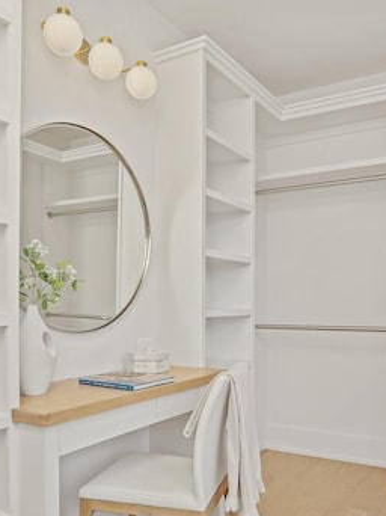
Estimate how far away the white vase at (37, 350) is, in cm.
168.8
